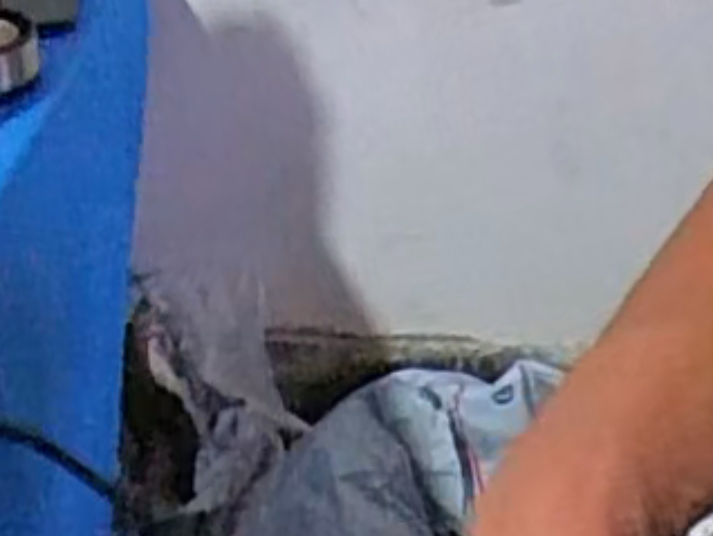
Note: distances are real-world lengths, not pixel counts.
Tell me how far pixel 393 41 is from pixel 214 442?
12.92 inches

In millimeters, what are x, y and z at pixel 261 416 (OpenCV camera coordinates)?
(-73, 113, 1013)

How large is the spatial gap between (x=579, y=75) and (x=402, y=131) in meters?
0.137

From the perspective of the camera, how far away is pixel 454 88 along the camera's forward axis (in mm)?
974

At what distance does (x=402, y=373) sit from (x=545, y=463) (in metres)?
0.715

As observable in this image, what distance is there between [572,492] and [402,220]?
72.1 cm

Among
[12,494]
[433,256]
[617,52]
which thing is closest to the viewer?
[12,494]

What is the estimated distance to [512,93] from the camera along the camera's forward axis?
3.213ft

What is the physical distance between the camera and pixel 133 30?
2.912 ft

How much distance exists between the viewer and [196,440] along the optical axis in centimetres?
98.8

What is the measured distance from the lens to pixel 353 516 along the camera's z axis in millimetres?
1022

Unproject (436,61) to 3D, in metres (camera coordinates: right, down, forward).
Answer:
(0.058, -0.151, 0.958)

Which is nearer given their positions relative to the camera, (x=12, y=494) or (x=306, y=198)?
(x=12, y=494)

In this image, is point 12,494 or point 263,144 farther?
point 263,144

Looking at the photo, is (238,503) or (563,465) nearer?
(563,465)

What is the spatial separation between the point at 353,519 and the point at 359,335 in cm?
14.7

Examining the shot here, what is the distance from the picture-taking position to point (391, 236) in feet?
3.433

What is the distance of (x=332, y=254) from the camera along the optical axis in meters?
1.048

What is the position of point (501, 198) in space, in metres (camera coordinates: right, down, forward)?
(0.113, -0.055, 1.034)

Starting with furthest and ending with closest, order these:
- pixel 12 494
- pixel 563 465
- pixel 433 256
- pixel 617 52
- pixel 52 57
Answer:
pixel 433 256 → pixel 617 52 → pixel 52 57 → pixel 12 494 → pixel 563 465

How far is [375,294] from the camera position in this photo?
42.11 inches

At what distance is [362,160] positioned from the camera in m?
1.008

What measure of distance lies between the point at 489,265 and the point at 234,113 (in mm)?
247
